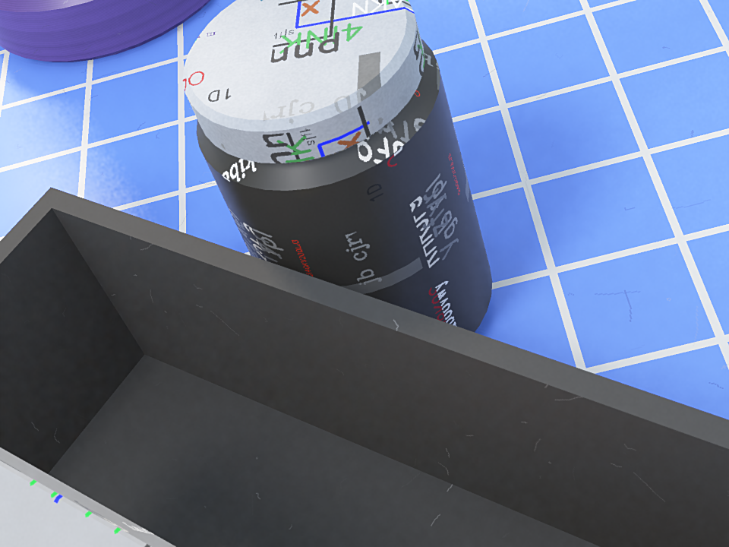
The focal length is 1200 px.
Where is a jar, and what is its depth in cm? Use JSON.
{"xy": [341, 150], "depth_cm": 29.9}
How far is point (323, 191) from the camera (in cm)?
30.3
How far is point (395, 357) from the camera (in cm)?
29.7
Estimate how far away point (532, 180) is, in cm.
41.2
